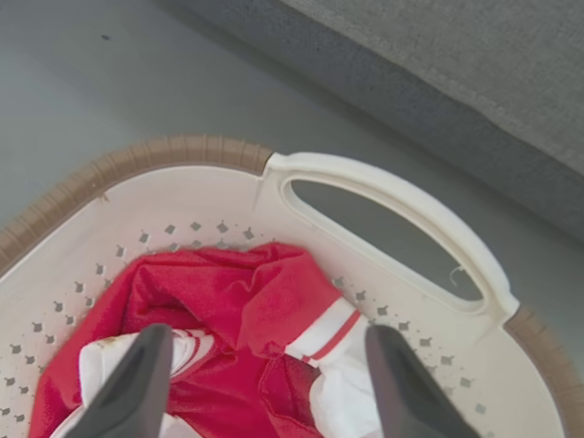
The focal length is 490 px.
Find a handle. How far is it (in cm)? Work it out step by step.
Location: (335, 171)
Opposite edges: (278, 153), (511, 293)
Apparent span = sqrt((511 - 278)**2 + (293 - 153)**2) = 272 px
True span ~ 10.4 cm
Depth = focal length * true span / apparent span = 490 * 10.4 / 272 = 18.7 cm
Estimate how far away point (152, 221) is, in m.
0.218
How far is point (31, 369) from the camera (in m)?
0.222
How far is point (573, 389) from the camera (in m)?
0.173
